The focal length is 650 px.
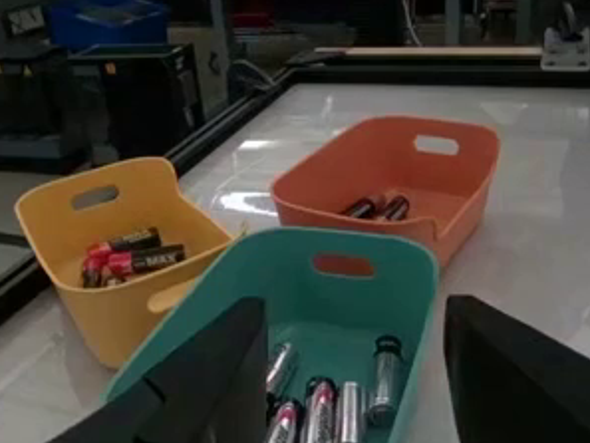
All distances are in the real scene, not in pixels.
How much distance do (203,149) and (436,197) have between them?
0.237 metres

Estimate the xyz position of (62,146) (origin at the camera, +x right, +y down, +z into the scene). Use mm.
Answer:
(-1040, -338, 2867)

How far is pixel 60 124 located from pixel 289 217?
272.4cm

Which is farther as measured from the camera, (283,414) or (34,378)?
(34,378)

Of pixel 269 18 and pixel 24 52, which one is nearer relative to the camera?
pixel 24 52

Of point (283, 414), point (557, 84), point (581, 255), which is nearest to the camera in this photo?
point (283, 414)

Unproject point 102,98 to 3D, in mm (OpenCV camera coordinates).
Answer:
(-815, -521, 2711)

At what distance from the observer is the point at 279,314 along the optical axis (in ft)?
1.129

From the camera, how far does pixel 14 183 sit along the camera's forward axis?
280.4cm

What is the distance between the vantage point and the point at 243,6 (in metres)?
3.685

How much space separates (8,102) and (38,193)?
275.9cm

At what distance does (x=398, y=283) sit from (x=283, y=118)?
38.8 cm

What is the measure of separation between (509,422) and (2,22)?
378.7 cm

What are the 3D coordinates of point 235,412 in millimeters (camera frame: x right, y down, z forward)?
(-7, 23, 78)

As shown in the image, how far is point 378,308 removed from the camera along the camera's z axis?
12.90 inches

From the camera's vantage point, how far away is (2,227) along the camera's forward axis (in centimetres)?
241.1

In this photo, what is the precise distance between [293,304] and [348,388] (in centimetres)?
6.5

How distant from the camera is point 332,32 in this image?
337.0cm

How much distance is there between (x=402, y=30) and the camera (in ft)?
5.882

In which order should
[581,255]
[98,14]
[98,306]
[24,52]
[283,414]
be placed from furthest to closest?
[98,14]
[24,52]
[581,255]
[98,306]
[283,414]

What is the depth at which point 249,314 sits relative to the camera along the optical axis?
98mm

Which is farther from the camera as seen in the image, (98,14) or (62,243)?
(98,14)

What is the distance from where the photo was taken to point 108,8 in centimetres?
353.8
